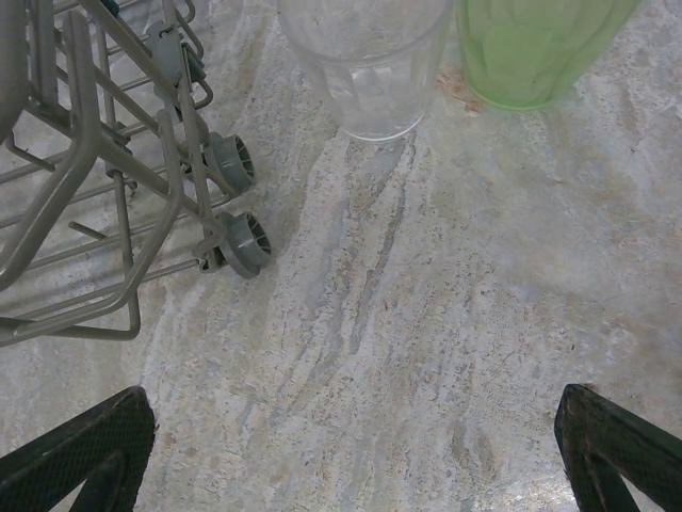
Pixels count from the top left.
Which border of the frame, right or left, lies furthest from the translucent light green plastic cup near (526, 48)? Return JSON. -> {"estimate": "left"}
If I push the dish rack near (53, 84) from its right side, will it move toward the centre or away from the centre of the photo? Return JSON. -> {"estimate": "away from the centre"}
